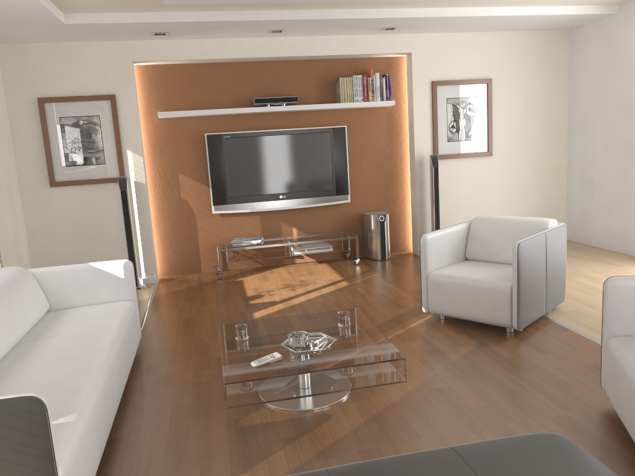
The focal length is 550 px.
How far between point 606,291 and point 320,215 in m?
4.10

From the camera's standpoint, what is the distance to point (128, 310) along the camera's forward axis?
142 inches

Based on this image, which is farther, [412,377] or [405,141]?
[405,141]

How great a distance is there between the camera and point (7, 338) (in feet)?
9.70

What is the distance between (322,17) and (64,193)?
10.2 feet

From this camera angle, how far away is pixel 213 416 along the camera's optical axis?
2880mm

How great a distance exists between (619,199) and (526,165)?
112cm

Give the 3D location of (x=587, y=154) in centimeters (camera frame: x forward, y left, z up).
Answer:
(637, -313, 97)

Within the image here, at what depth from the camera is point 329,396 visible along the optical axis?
301 cm

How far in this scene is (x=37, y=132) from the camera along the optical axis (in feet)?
18.0

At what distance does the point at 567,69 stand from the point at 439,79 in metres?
1.63

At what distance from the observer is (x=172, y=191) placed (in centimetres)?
609

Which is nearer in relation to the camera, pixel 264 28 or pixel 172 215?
pixel 264 28

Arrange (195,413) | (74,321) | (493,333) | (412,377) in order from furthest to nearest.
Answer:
(493,333) > (74,321) > (412,377) > (195,413)

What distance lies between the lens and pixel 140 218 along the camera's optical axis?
5827 millimetres

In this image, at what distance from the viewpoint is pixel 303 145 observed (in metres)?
6.22

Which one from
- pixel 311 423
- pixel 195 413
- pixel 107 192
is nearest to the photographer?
pixel 311 423

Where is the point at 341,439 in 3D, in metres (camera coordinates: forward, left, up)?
(2.59, -0.11, -0.95)

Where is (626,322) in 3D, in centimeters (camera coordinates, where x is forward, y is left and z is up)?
(263, -148, -40)

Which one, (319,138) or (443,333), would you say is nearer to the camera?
(443,333)

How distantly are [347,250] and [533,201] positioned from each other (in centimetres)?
236

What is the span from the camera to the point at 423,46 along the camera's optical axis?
6153mm

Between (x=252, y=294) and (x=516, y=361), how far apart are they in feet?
8.63
